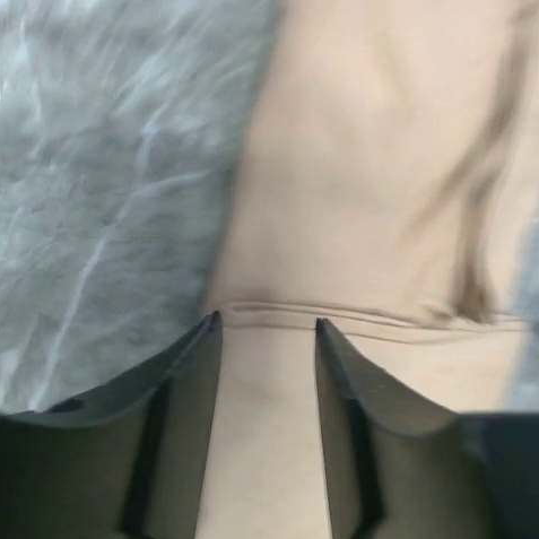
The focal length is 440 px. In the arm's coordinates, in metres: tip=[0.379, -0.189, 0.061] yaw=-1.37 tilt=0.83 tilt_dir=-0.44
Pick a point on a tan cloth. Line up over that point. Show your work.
Tan cloth: at (411, 119)
Going straight down, the gripper lands at: (212, 292)
Error right in the picture ≈ 0.106 m
Error up in the picture ≈ 0.074 m
Picture right, in the arm's axes = (cos(yaw), sin(yaw)) = (cos(-1.37), sin(-1.37)) = (0.199, -0.980)
Picture up, in the arm's axes = (-sin(yaw), cos(yaw)) = (0.980, 0.199)
Move = error right × picture right + error up × picture up = 0.106 × (0.199, -0.980) + 0.074 × (0.980, 0.199) = (0.094, -0.089) m
Goal = tip + move = (0.379, -0.189) + (0.094, -0.089) = (0.473, -0.278) m
Length of the move = √(0.094² + (-0.089)²) = 0.129 m
Lined up before the move (within 0.02 m)? 0.129 ≥ 0.02, so no
